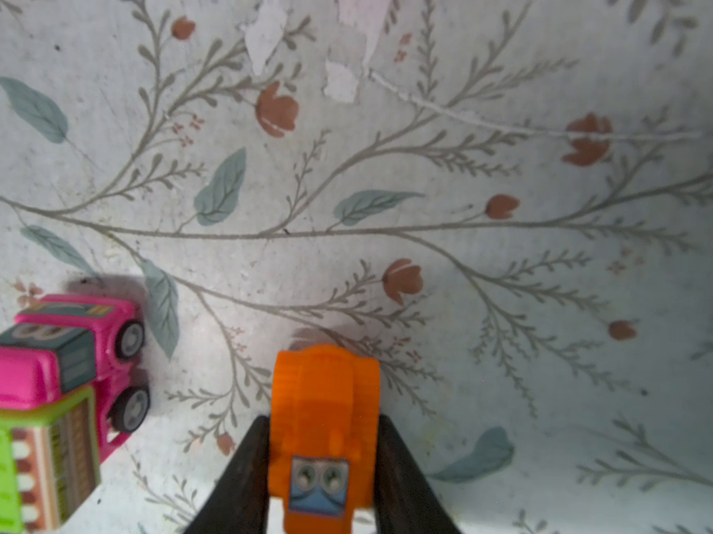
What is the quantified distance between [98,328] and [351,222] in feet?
0.246

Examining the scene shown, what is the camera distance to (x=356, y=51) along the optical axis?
78 millimetres

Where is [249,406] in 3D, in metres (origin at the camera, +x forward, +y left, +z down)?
(0.097, 0.036, 0.043)

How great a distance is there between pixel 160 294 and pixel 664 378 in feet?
0.491

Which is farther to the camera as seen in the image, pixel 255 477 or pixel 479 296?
pixel 479 296

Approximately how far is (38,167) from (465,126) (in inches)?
4.96

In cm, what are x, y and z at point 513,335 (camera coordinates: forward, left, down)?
(9.3, -4.5, 1.8)

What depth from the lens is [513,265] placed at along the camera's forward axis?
89 mm

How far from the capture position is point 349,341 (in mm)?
93

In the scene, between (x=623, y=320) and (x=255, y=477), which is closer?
(x=255, y=477)

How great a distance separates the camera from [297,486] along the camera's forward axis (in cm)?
7.0

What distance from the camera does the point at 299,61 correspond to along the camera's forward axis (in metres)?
0.078

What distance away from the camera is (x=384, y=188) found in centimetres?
8.4

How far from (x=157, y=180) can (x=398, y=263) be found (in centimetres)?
7.5

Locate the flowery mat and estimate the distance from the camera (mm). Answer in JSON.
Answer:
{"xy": [514, 277], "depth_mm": 90}

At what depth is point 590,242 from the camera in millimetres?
88

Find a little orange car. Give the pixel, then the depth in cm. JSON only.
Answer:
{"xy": [325, 380], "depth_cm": 7.6}

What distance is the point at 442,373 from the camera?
95mm

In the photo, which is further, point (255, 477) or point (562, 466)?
point (562, 466)
